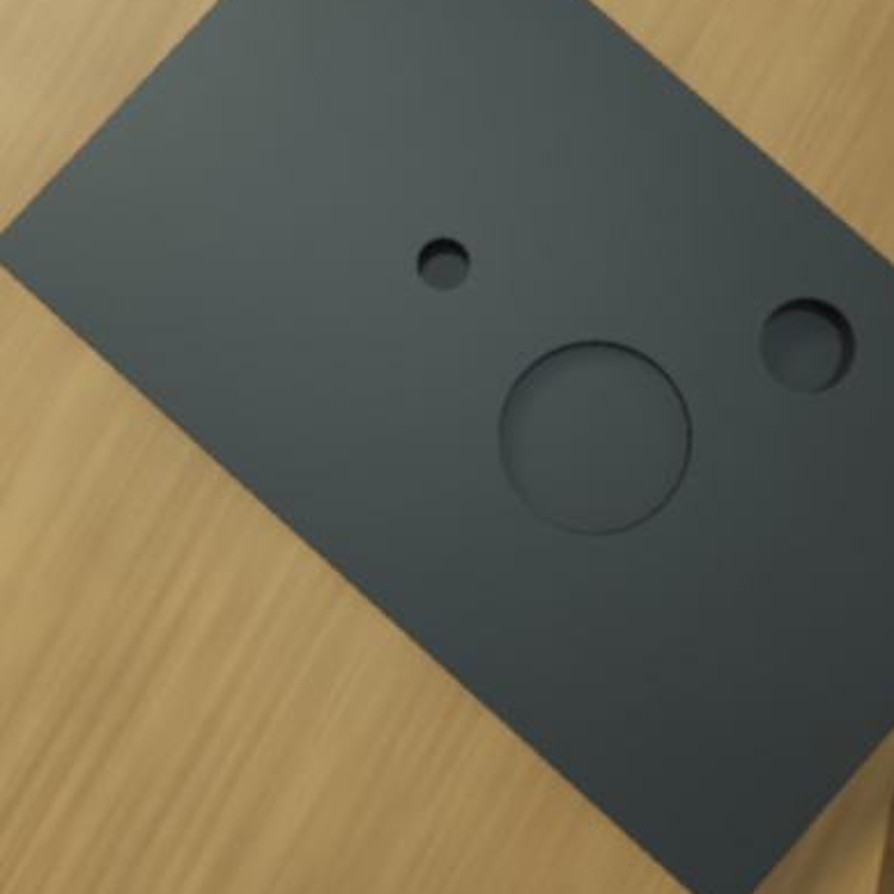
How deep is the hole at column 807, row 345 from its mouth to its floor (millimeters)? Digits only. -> 10
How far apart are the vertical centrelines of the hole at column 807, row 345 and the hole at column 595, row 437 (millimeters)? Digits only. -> 48
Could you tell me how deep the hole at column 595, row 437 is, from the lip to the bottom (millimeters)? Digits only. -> 5
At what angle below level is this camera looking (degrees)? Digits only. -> 89
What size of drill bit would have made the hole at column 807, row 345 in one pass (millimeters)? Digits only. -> 20
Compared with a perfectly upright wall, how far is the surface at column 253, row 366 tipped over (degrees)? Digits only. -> 90
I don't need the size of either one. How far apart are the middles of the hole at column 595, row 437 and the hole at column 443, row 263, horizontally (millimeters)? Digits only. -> 48
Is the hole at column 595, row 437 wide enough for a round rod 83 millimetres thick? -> no
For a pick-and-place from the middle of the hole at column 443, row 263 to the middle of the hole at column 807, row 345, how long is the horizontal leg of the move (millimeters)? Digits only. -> 78
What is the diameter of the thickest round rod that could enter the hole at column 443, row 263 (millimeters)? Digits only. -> 11
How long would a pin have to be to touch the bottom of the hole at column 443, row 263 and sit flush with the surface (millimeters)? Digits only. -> 11
